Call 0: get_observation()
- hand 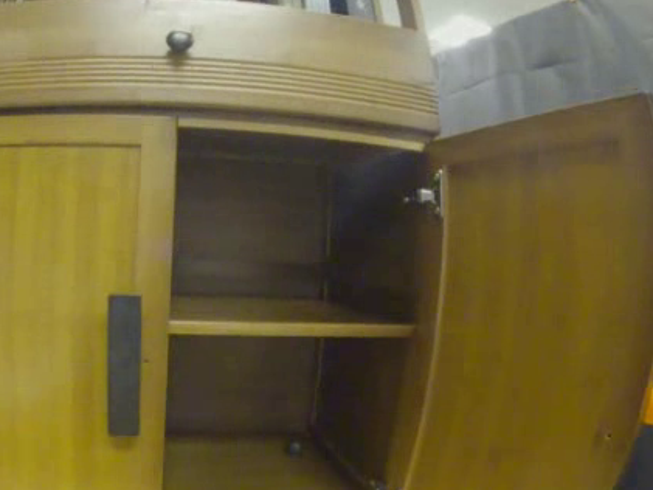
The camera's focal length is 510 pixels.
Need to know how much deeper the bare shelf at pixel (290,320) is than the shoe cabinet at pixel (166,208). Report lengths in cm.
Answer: 8.2 cm
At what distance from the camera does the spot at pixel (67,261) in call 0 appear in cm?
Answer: 41.6 cm
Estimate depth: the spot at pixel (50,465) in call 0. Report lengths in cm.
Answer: 39.8 cm
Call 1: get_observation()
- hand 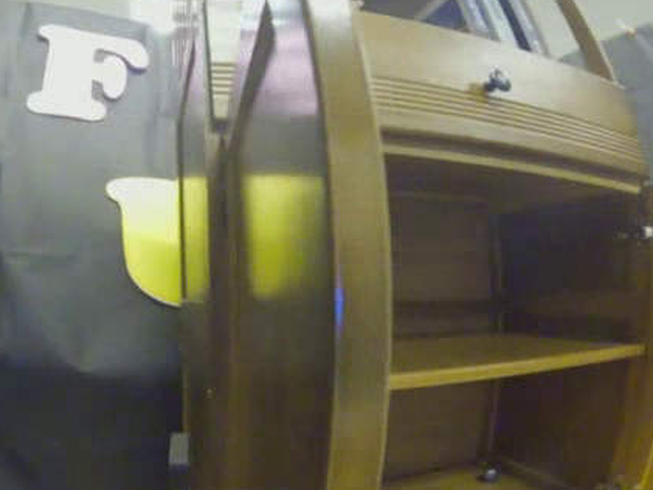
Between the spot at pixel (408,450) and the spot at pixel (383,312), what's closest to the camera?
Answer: the spot at pixel (383,312)
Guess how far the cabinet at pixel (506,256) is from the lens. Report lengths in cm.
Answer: 91.2 cm
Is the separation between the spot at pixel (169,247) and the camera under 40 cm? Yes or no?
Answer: no
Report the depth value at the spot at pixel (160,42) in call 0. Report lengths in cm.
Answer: 45.7 cm
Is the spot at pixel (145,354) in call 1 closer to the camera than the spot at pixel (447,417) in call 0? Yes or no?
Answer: no
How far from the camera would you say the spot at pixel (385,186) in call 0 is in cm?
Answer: 66.4 cm
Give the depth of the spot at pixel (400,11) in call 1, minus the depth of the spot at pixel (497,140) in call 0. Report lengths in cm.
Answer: 44.6 cm
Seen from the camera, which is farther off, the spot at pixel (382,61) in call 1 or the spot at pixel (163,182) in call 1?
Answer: the spot at pixel (163,182) in call 1
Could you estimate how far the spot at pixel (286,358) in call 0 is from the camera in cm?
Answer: 86.8 cm
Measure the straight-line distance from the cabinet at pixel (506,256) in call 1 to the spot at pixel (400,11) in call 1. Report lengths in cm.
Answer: 56.1 cm
